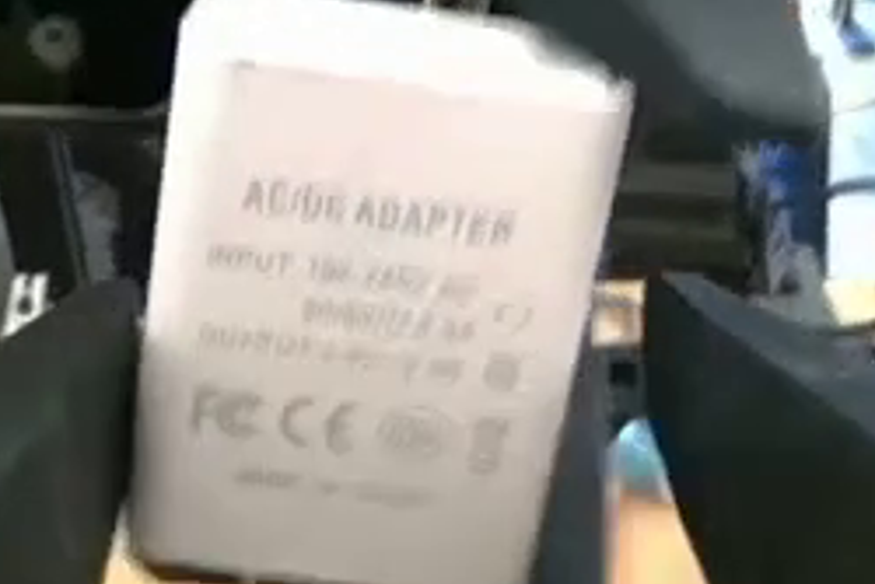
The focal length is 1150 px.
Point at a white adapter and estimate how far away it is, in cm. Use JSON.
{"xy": [393, 141], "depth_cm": 9.6}
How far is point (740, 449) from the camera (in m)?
0.086
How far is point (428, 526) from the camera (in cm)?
9.9
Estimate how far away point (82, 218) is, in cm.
65.7
